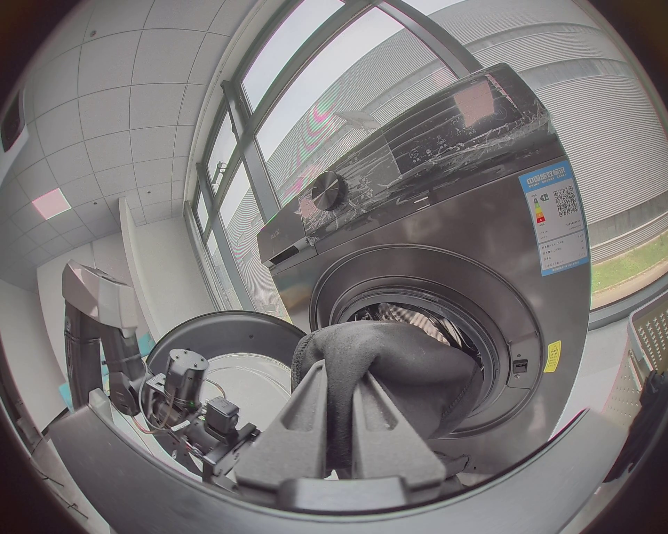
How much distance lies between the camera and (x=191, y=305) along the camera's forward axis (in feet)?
9.508

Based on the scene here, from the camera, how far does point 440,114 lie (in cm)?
14.5

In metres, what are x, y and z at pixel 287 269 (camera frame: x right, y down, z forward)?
(-0.111, 0.008, 0.410)

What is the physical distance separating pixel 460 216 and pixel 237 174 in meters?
2.215

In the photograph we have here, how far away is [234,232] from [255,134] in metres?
1.233

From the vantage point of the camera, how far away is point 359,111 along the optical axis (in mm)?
773

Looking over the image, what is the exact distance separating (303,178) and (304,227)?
1.018 m

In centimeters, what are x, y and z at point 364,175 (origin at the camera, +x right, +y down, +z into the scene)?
(3.9, -12.1, 22.4)

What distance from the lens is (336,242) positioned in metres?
0.292

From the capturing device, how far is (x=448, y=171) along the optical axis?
0.160 meters

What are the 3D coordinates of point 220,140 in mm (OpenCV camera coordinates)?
(-1469, -1619, 1777)

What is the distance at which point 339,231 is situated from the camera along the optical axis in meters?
0.279

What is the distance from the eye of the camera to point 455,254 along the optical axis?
0.190 m

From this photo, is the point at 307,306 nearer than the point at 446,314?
No

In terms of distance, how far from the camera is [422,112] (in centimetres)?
15.7

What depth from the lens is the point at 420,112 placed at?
0.158 metres

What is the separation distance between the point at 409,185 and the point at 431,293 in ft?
0.476

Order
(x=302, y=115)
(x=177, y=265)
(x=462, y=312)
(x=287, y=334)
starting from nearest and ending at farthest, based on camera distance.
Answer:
(x=462, y=312), (x=287, y=334), (x=302, y=115), (x=177, y=265)

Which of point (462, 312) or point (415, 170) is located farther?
point (462, 312)

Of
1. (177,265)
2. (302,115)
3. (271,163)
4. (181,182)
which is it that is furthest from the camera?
(177,265)

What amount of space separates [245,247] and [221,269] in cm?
130.0

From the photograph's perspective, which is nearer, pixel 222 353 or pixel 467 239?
pixel 467 239

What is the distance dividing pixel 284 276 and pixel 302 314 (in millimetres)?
104
